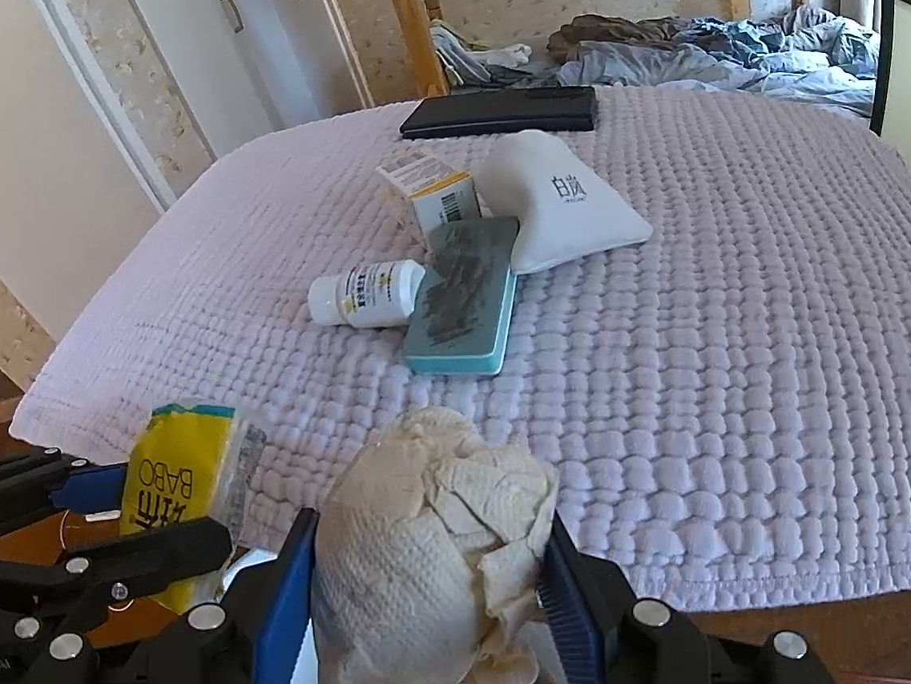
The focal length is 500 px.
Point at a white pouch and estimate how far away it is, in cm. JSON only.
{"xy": [571, 212], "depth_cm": 22.8}
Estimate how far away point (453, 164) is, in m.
0.35
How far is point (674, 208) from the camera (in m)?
0.26
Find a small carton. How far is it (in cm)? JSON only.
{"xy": [442, 195], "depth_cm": 25.6}
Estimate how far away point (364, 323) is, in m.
0.25
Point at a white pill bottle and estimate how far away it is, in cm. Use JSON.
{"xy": [366, 296], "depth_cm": 23.8}
